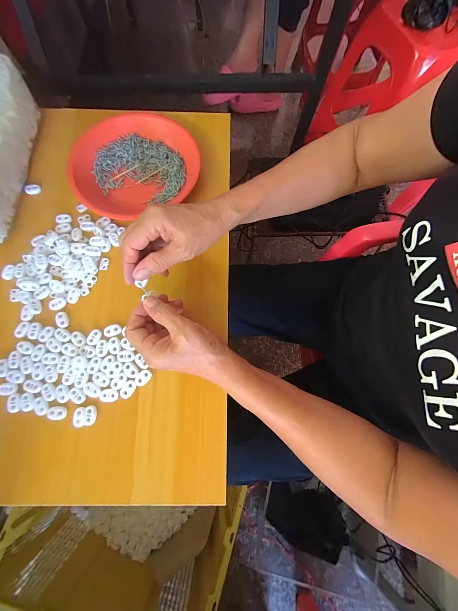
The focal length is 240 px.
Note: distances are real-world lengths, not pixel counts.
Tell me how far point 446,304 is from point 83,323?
399mm

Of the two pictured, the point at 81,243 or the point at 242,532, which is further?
the point at 242,532

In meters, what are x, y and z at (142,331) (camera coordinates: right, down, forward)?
(-0.097, 0.030, 0.265)

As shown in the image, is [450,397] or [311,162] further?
[311,162]

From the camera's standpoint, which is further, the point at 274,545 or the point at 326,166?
the point at 274,545

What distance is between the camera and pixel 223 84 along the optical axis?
523 millimetres

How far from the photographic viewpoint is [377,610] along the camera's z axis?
0.649m

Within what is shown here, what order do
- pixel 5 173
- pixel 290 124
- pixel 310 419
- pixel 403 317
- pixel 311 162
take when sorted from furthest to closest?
pixel 290 124
pixel 5 173
pixel 311 162
pixel 310 419
pixel 403 317

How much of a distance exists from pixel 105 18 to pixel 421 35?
1315 millimetres

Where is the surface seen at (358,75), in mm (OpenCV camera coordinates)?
(522, -928, 951)

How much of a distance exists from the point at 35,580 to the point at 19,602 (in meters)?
0.041

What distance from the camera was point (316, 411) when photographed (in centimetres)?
26.8

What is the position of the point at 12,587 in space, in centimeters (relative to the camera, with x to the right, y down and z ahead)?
(-45.3, 59.0, 49.1)

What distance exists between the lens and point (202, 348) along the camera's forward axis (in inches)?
9.88

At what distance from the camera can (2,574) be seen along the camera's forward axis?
505mm

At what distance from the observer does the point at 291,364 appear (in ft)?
2.741

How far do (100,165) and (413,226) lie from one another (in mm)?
437

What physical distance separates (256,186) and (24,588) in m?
0.896

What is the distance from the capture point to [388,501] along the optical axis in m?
0.217

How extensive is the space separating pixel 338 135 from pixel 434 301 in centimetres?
23.7

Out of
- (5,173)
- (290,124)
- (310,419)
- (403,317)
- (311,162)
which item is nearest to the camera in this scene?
(403,317)

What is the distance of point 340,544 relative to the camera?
0.676 m

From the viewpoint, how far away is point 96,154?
1.248 ft
